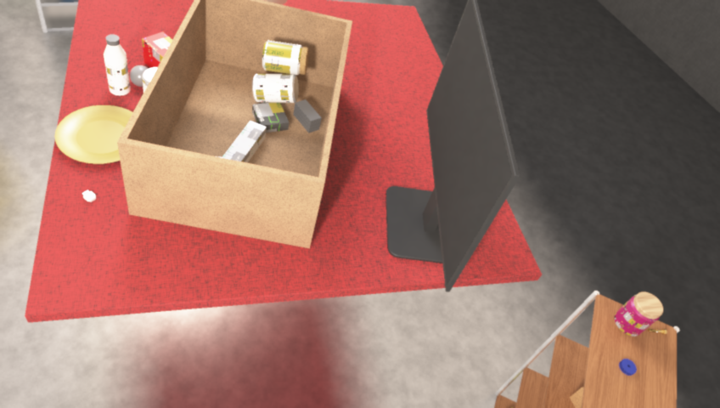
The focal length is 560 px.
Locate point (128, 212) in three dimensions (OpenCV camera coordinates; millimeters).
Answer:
(-507, 20, 1234)

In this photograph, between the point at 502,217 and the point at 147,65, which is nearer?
the point at 502,217

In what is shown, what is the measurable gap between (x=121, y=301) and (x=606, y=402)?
1.131 metres

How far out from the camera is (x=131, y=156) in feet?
3.594

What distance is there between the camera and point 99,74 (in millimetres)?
1496

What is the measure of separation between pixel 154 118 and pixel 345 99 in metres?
0.585

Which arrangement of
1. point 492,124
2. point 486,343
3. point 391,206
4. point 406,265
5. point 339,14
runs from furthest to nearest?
point 486,343, point 339,14, point 391,206, point 406,265, point 492,124

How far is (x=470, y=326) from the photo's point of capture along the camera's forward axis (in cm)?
228.9

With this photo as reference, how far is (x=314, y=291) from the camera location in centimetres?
120.2

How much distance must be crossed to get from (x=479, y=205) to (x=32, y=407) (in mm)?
1597

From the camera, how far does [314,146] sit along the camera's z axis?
4.855 ft

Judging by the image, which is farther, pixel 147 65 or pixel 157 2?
pixel 157 2

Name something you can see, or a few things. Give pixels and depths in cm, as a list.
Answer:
- jar (284, 58): 143.5 cm
- monitor (458, 161): 113.9 cm
- plate (92, 133): 135.3 cm
- ball (137, 75): 145.6 cm

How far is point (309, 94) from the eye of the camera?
5.287 ft

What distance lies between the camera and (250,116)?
150.4 centimetres

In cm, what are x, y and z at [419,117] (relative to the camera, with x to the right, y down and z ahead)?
(17.5, -25.2, 165.0)

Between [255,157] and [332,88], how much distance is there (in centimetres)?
37.2

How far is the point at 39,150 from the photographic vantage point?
2423 mm
